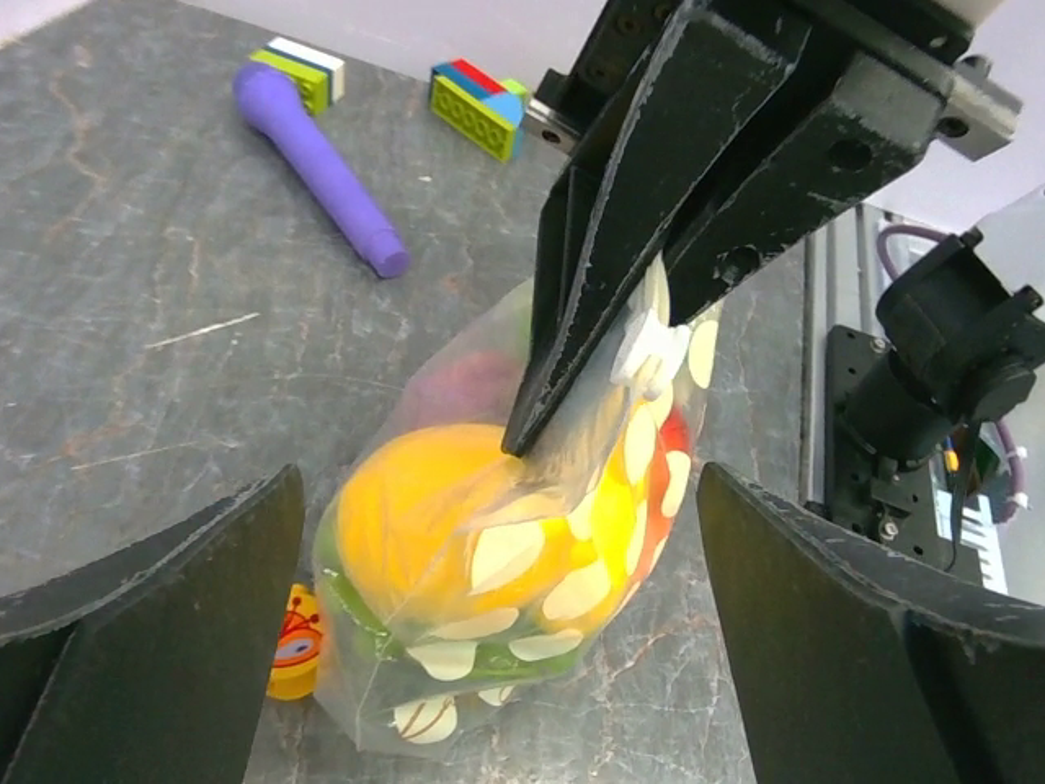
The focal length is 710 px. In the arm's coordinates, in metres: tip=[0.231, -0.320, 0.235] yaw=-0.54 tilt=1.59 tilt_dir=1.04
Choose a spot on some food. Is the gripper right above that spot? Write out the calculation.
Food: pixel (436, 526)
Spot straight below the gripper: (463, 634)
Offset right in the picture ≈ -0.011 m
Offset up in the picture ≈ 0.021 m
Picture right, in the arm's axes = (cos(yaw), sin(yaw)) = (cos(-0.54), sin(-0.54)) = (0.858, -0.514)
Picture up, in the arm's axes = (-sin(yaw), cos(yaw)) = (0.514, 0.858)
Move = offset right × picture right + offset up × picture up = -0.011 × (0.858, -0.514) + 0.021 × (0.514, 0.858) = (0.001, 0.024) m
Target = tip + move = (0.231, -0.320) + (0.001, 0.024) = (0.232, -0.296) m
Length of the move = √(0.001² + 0.024²) = 0.024 m
Lined up (within 0.02 m)? 0.024 ≥ 0.02, so no
